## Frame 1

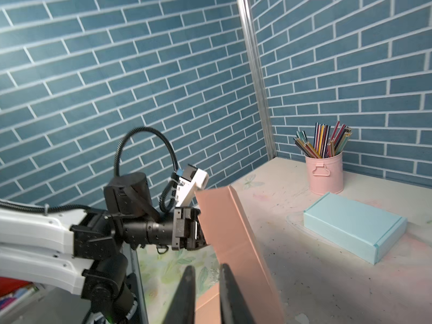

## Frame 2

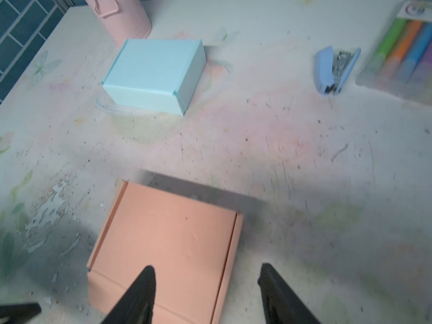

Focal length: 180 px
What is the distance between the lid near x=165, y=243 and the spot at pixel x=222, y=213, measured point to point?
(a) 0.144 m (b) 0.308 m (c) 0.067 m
c
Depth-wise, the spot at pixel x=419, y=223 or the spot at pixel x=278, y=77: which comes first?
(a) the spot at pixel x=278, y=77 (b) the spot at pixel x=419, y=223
b
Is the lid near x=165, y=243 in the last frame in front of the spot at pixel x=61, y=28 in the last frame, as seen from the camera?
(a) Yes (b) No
a
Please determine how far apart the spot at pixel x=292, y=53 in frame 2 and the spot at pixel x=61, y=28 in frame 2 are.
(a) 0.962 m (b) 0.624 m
b
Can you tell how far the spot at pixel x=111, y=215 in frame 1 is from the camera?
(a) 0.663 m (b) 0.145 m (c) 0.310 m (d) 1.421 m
c
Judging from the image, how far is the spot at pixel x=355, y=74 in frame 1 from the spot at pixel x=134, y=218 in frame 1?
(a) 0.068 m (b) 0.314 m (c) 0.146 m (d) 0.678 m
d
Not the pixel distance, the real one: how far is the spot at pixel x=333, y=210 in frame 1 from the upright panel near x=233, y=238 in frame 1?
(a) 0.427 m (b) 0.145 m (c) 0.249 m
a
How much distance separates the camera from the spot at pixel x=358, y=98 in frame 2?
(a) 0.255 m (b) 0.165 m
a
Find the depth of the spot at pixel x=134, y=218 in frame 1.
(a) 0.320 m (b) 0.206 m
a
